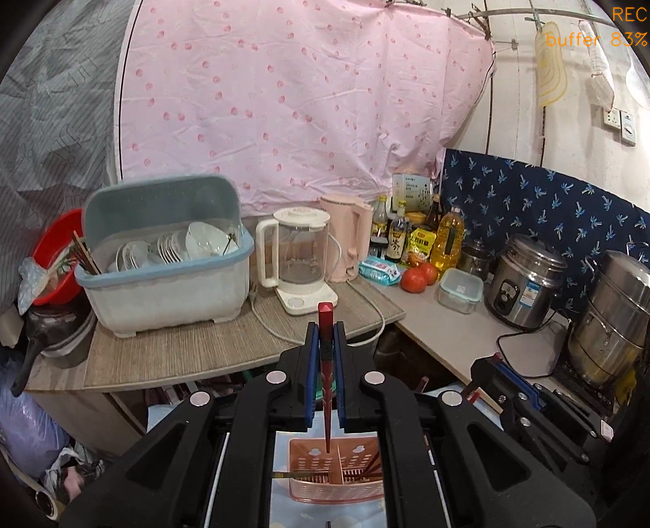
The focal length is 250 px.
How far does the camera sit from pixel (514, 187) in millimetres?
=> approx. 758 mm
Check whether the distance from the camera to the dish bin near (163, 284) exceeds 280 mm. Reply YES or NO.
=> YES
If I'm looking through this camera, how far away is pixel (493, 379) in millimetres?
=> approx. 122 mm
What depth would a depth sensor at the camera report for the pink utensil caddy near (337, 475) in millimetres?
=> approx. 230 mm
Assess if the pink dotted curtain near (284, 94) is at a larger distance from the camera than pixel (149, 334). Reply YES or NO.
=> YES
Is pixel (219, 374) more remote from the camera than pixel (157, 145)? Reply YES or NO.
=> NO
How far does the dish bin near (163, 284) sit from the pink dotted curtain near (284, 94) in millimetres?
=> approx. 591 mm
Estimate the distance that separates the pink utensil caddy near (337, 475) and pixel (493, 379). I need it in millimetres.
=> approx. 239 mm
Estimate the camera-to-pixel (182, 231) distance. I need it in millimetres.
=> approx. 571 mm
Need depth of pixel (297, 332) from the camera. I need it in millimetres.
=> approx. 541 mm
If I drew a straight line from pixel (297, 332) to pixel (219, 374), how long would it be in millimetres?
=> approx. 197 mm
